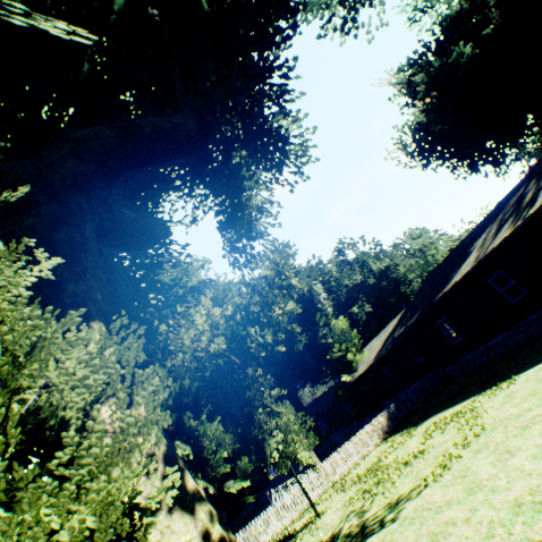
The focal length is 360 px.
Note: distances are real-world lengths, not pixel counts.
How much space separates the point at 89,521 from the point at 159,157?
40.0 ft

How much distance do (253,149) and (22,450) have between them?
1924 cm

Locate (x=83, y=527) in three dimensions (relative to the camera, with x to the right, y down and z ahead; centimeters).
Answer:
(-125, 169, 249)

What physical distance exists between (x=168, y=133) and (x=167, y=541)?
12.1m

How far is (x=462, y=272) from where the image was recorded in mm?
19881

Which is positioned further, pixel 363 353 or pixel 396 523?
pixel 363 353

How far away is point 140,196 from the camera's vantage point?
20.2 metres

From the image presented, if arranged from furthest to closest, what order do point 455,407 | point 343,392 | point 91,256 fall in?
point 343,392, point 455,407, point 91,256

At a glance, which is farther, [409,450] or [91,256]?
[409,450]

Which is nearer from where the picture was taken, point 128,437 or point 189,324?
point 128,437

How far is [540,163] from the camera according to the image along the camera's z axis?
1962cm

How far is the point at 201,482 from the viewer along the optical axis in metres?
30.8

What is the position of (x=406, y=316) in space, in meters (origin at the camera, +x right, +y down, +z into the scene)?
(9.44, 3.10, 26.03)

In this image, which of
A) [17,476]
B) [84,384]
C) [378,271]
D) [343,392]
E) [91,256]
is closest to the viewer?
[17,476]

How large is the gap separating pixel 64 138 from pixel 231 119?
14338mm

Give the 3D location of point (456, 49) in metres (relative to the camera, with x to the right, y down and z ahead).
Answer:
(12.30, -14.84, 23.56)

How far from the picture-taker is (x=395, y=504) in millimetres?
11898

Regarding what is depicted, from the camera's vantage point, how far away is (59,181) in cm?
1007

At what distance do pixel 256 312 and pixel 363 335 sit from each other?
20.8 m

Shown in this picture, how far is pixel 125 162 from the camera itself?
40.6 feet

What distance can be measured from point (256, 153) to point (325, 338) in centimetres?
2548

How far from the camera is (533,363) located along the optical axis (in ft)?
50.1

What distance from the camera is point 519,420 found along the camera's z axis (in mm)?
10527
